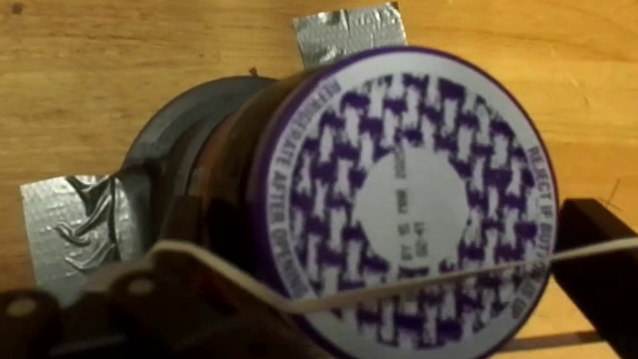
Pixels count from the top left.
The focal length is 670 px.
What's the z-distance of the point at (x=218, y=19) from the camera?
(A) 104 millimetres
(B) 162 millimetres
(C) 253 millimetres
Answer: C
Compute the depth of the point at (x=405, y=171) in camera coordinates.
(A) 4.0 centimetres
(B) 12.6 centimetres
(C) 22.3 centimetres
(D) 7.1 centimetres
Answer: B
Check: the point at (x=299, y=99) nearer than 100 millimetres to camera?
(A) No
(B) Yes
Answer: A
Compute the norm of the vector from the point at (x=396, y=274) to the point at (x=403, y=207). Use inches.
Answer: 0.5 inches
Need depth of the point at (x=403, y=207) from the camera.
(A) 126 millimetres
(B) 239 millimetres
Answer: A
